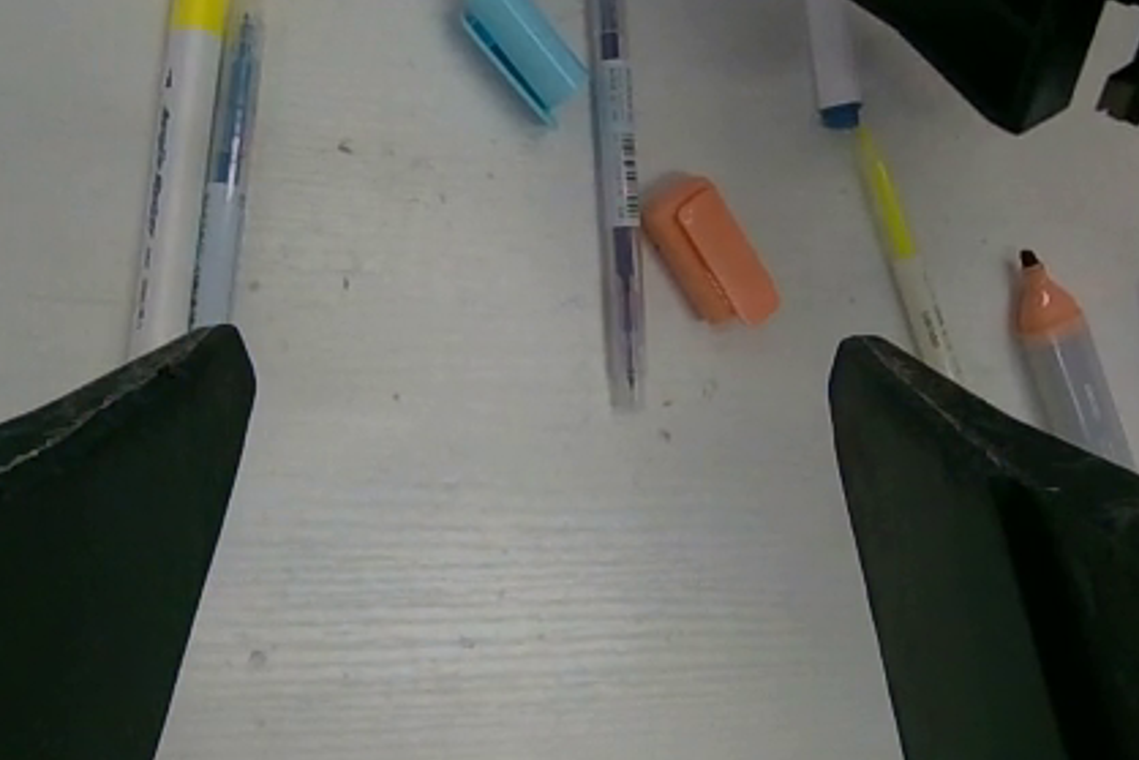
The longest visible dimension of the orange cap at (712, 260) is 46 millimeters.
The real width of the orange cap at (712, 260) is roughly 23 millimeters.
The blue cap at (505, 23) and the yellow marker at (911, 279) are 155 millimeters apart.
